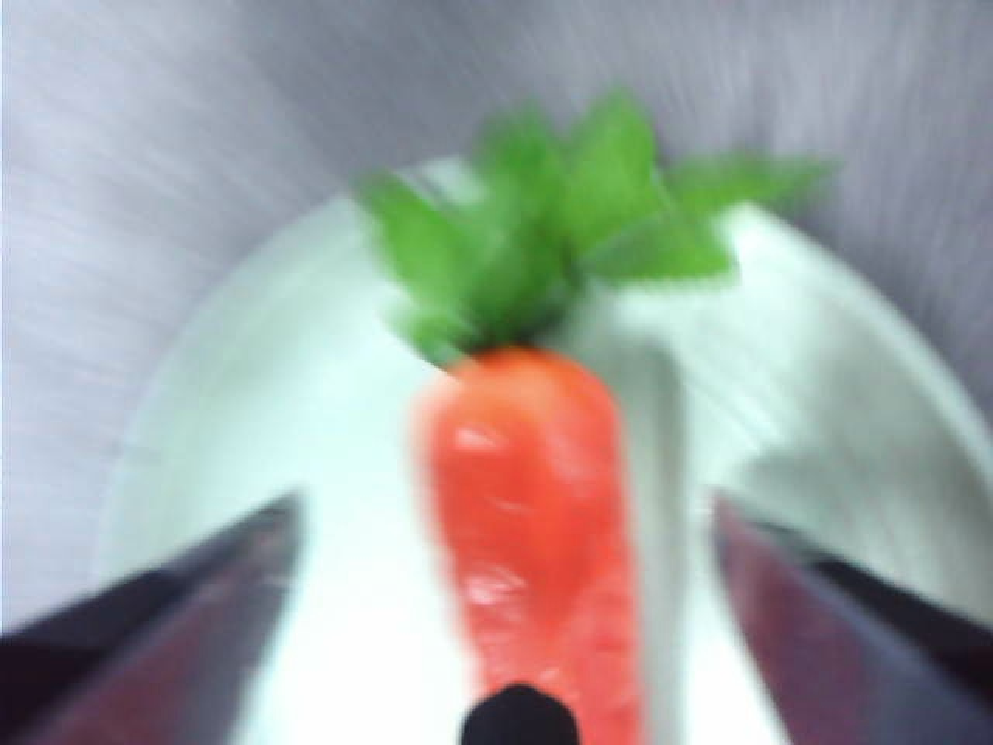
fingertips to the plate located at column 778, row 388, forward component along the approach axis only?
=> 2.4 centimetres ahead.
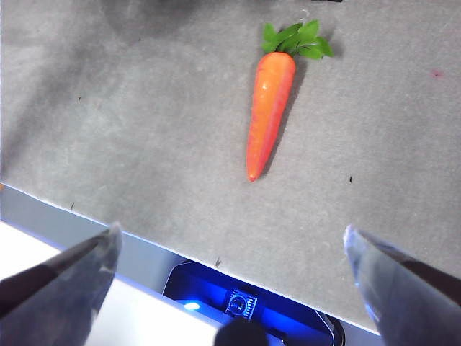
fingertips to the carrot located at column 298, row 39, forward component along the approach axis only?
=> 25.3 centimetres ahead.
